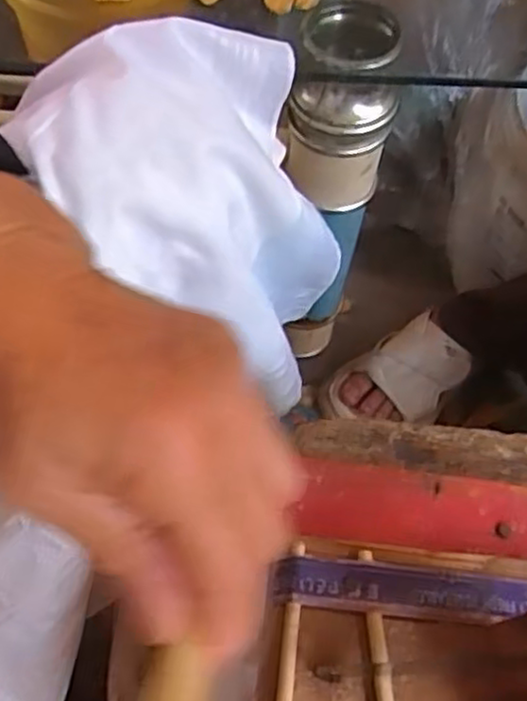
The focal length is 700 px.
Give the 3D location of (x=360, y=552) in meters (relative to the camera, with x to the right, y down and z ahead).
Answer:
(0.037, 0.076, 0.275)

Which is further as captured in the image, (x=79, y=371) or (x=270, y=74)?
(x=270, y=74)

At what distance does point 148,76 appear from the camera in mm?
365

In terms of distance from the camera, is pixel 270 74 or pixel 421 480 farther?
pixel 270 74

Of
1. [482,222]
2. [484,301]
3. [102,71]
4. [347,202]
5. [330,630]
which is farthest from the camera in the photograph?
[482,222]

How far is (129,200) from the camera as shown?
1.152 ft

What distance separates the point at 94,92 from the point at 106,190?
2.19 inches

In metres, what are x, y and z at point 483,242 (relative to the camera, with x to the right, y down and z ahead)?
(0.262, -0.131, 0.841)

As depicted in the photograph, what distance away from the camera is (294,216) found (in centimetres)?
42.5

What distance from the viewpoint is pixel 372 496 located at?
1.030ft

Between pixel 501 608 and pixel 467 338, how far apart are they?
19.95 inches

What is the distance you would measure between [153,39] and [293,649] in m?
0.309

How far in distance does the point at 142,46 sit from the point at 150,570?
289 millimetres

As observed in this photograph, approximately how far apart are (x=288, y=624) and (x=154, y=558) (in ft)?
0.280

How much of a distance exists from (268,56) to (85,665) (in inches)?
15.95

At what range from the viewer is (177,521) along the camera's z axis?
0.603 feet

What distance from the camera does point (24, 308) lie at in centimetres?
19.3

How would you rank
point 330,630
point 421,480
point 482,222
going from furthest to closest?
1. point 482,222
2. point 421,480
3. point 330,630

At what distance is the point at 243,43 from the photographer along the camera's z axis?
392 mm

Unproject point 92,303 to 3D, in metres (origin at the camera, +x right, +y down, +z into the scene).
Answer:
(-0.050, -0.014, 0.204)

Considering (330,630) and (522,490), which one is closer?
(330,630)

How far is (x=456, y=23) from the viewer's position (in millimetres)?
788

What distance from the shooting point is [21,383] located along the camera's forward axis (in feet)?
0.595
